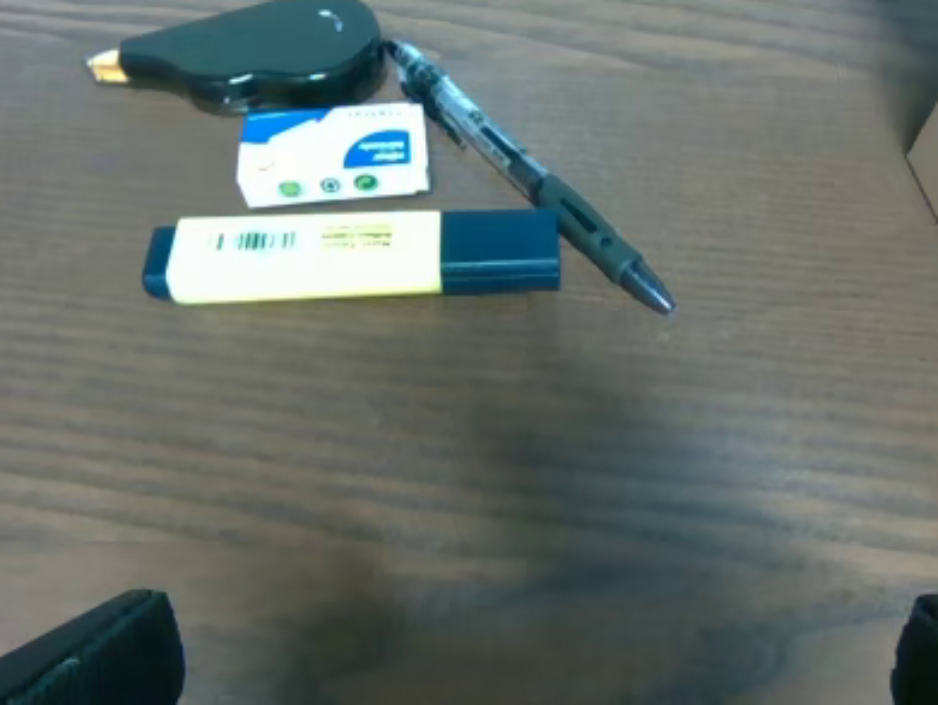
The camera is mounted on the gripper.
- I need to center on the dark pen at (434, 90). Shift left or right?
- In the photo, the dark pen at (434, 90) is found to the left of the gripper.
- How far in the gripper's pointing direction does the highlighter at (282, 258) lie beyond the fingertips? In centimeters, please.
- Counting only the direction the gripper points, the highlighter at (282, 258) is ahead of the jaw tips by 13.4 centimeters.
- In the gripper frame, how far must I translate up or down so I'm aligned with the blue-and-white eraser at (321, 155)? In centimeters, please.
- The gripper's vertical error to the blue-and-white eraser at (321, 155), expressed in its own frame, is 2.5 centimeters up.
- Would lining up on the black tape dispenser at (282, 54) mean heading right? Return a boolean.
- false
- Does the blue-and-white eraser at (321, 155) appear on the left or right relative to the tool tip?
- In this image, the blue-and-white eraser at (321, 155) sits on the gripper's left.
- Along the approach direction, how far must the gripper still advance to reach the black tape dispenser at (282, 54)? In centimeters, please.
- Ignoring sideways offset, the black tape dispenser at (282, 54) is ahead of the fingertips along the tool axis by 20.1 centimeters.
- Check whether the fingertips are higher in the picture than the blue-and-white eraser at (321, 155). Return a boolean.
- False.
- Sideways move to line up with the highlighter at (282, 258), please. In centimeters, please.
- The TCP must translate sideways to align with the highlighter at (282, 258), by 6.8 centimeters to the left.
